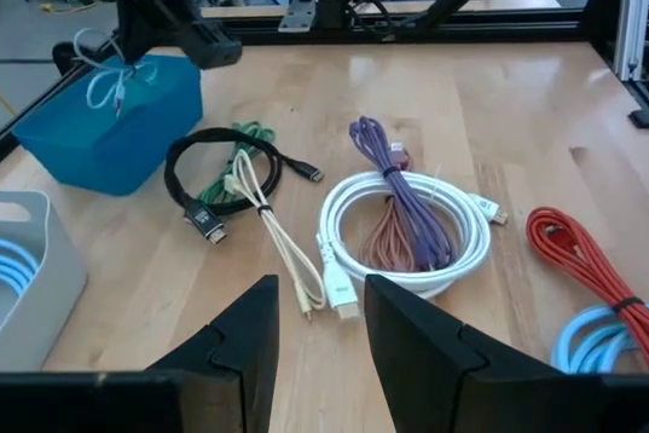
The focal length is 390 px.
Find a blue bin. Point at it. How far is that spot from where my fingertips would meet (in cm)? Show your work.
Where the fingertips would meet: at (319, 287), depth ≈ 11.0 cm
Blue bin: at (99, 149), depth ≈ 35.2 cm
Forward = object depth − fingertip depth = 35.2 − 11.0 = 24.2 cm
Right of the fingertips ≈ -17.6 cm
Down from the fingertips ≈ -8.2 cm
Straight-line distance = √(forward² + right² + down²) = √(24.2² + (-17.6)² + (-8.2)²) = 31.0 cm
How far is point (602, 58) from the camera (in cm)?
49.8
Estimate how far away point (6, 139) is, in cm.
47.1
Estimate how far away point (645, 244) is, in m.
0.299
